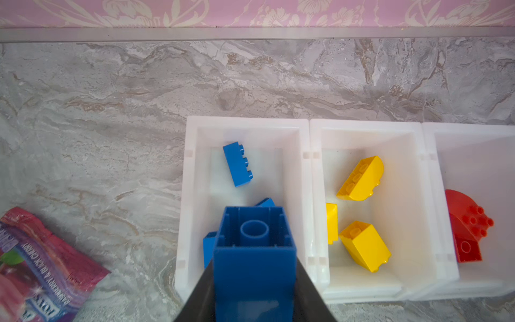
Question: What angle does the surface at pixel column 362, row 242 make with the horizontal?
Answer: 3°

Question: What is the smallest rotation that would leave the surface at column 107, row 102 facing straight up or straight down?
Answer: 0°

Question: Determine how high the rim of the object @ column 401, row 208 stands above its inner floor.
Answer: 0.08 m

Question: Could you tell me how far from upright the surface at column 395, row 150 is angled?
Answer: 1°

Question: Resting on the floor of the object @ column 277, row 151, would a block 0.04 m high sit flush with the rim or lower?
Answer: yes

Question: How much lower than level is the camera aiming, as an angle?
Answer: 79°

